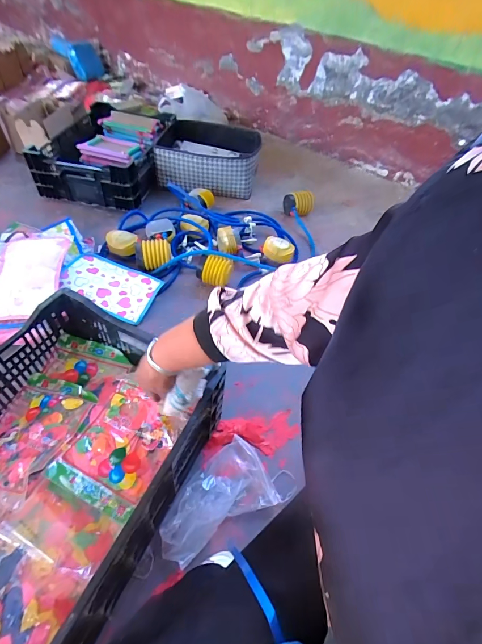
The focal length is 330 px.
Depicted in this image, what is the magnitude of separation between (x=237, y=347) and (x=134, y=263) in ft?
2.63

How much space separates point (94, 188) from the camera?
1.32m

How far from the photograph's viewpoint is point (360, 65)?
58.76 inches

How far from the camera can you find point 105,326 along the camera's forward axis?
712 millimetres

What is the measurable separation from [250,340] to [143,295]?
2.312 ft

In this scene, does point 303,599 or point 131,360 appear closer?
point 303,599

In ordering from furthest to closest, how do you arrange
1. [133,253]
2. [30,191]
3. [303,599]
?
[30,191] > [133,253] > [303,599]

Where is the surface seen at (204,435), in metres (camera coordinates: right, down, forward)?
(-0.077, 0.244, 0.708)

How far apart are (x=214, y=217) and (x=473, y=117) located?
116.6 centimetres

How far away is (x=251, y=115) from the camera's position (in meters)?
2.08

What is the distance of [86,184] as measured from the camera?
1.31 meters

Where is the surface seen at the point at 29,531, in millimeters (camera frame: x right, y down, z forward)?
(-330, 326, 513)

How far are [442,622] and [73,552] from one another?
0.56 m

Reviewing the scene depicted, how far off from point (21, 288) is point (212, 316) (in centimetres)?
75.5

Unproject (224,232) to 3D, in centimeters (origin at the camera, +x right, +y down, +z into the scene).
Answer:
(-5.6, -31.2, 115.1)

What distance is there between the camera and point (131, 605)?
56.5 centimetres

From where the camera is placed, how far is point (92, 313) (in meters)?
0.70

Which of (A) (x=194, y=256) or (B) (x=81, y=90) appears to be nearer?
(A) (x=194, y=256)

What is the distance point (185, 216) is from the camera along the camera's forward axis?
1232mm

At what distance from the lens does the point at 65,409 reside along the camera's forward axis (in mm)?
648

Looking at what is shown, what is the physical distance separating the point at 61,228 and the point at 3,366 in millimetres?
674

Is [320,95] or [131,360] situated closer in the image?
[131,360]

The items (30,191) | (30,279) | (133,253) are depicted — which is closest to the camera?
(30,279)
